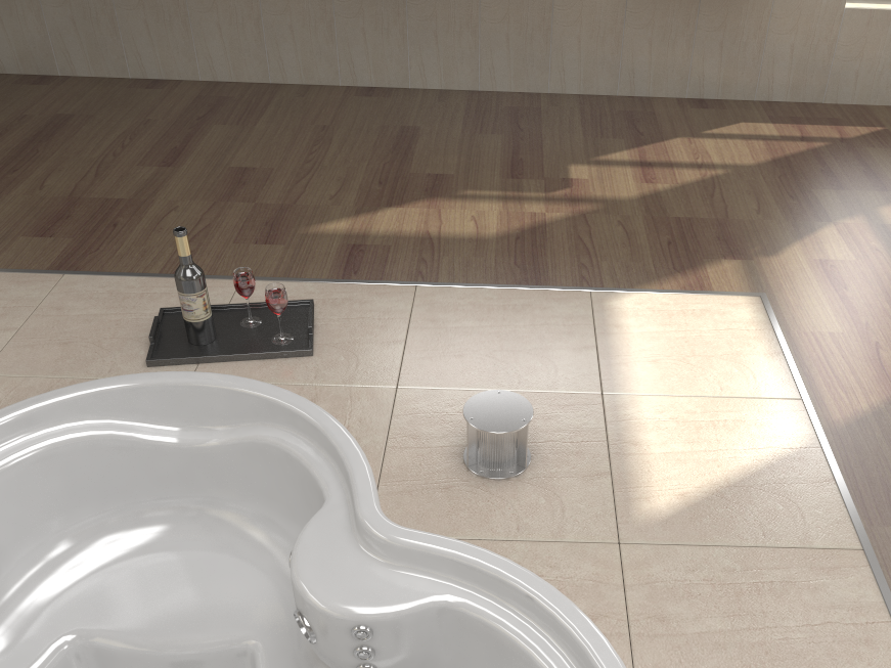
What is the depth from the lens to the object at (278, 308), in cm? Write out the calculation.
Opposite edges: (274, 282), (283, 345)
Physical span parallel to the image plane ≈ 16.1 cm
Span in the image = √((283 - 274)² + (345 - 282)²) = 64 px
Focal length ≈ 910 px
Distance = focal length × physical span / span in the image = 910 × 16.1 / 64 = 228.9 cm
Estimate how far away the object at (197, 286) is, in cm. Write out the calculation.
Opposite edges: (179, 226), (203, 345)
Physical span parallel to the image plane ≈ 29.9 cm
Span in the image = √((203 - 179)² + (345 - 226)²) = 121 px
Distance = focal length × physical span / span in the image = 910 × 29.9 / 121 = 224.9 cm
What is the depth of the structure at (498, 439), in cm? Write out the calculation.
Opposite edges: (497, 390), (497, 478)
Physical span parallel to the image plane ≈ 19.2 cm
Span in the image = 478 - 390 = 88 px
Distance = focal length × physical span / span in the image = 910 × 19.2 / 88 = 198.5 cm
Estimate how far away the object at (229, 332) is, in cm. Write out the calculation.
Opposite edges: (149, 338), (313, 326)
Physical span parallel to the image plane ≈ 42.7 cm
Span in the image = √((313 - 149)² + (338 - 326)²) = 164 px
Distance = focal length × physical span / span in the image = 910 × 42.7 / 164 = 236.9 cm
